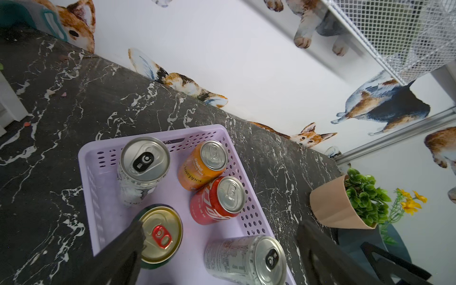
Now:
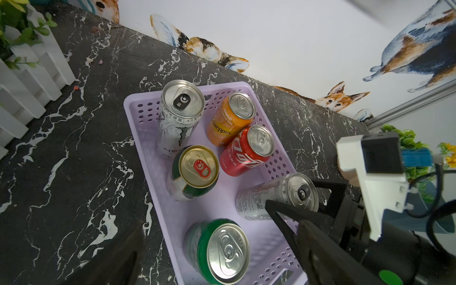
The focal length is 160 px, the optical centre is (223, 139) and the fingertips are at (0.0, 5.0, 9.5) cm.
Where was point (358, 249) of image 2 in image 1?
out of view
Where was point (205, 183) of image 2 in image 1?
[164, 255]
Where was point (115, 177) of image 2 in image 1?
[60, 235]
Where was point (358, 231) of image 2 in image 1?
out of view
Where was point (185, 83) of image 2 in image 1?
[150, 139]
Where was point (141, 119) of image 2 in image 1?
[102, 164]
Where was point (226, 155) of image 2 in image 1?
[196, 204]
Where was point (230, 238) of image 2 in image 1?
out of view
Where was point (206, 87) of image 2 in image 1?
[178, 131]
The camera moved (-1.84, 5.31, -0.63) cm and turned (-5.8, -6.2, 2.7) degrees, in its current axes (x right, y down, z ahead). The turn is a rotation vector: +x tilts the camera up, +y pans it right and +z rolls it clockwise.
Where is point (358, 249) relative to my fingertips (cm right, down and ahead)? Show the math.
In image 1: out of view, so can't triangulate
Depth by eye ≈ 15.2 cm
Right of the camera ≈ 13.0 cm
Down from the camera ≈ 9.9 cm
Offset = (right, down, depth) − fingertips = (13.0, 9.9, 15.2) − (0.0, 5.0, 9.5) = (13.0, 4.9, 5.7) cm
Would closing now pinch that exact spot? no
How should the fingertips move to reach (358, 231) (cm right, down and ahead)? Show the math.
In image 1: out of view, so can't triangulate
Depth by eye ≈ 16.3 cm
Right of the camera ≈ 13.9 cm
Down from the camera ≈ 8.9 cm
Offset = (right, down, depth) − fingertips = (13.9, 8.9, 16.3) − (0.0, 5.0, 9.5) = (13.9, 3.9, 6.8) cm
Would closing now pinch that exact spot? no
